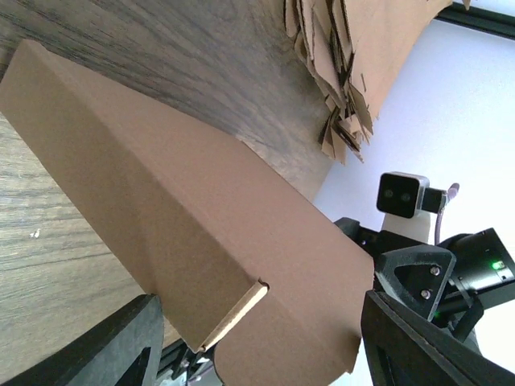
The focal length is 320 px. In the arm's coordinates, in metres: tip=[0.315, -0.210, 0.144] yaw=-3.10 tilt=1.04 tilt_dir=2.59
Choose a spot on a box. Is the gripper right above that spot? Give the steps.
Box: at (249, 269)
Where the gripper would land: (262, 310)
Offset right in the image: about 0.004 m
Offset up in the image: about 0.012 m
Image right, in the arm's axes = (cos(yaw), sin(yaw)) = (cos(-3.10), sin(-3.10)) = (-0.999, -0.042)
Image up, in the arm's axes = (-sin(yaw), cos(yaw)) = (0.042, -0.999)
Move = offset right * image right + offset up * image up = 0.004 * (-0.999, -0.042) + 0.012 * (0.042, -0.999) = (-0.003, -0.012) m
Goal = tip + move = (0.315, -0.210) + (-0.003, -0.012) = (0.312, -0.222) m
Length of the move = sqrt((-0.003)^2 + (-0.012)^2) = 0.012 m
Lined up (within 0.02 m)? 0.012 < 0.02, so yes
